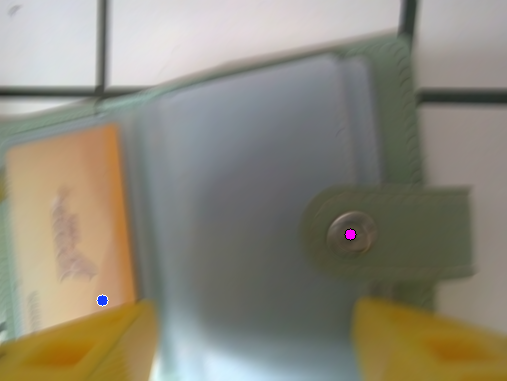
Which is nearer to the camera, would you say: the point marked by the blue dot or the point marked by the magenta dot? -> the point marked by the magenta dot
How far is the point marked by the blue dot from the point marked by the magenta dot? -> 8.8 cm
